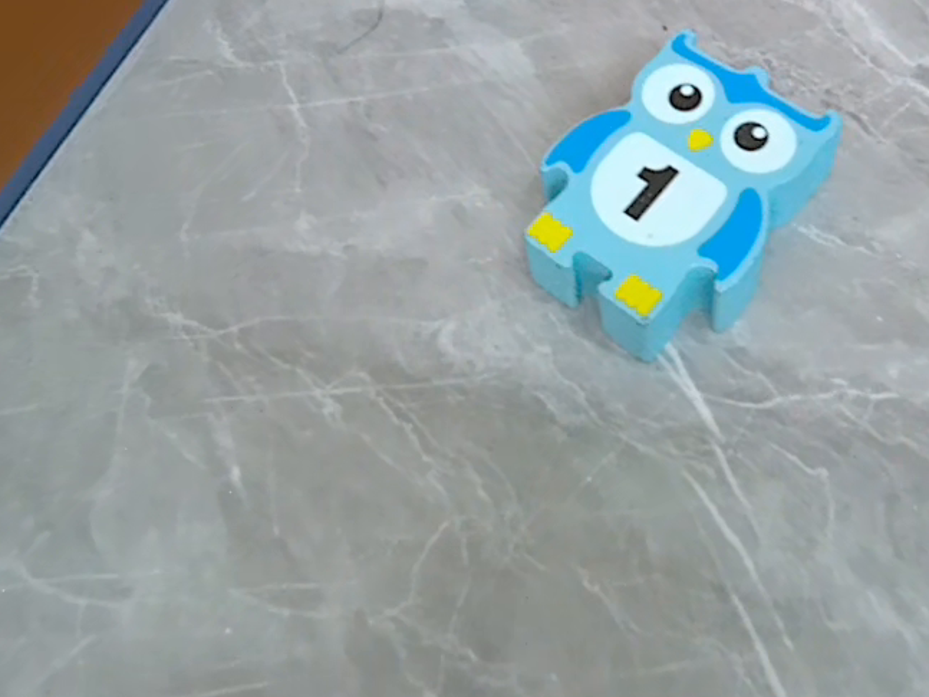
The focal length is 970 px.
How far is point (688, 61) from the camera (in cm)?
23.5
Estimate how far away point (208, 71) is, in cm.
26.8
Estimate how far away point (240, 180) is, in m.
0.25
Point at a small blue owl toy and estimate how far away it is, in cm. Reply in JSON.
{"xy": [692, 171], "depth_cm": 21.7}
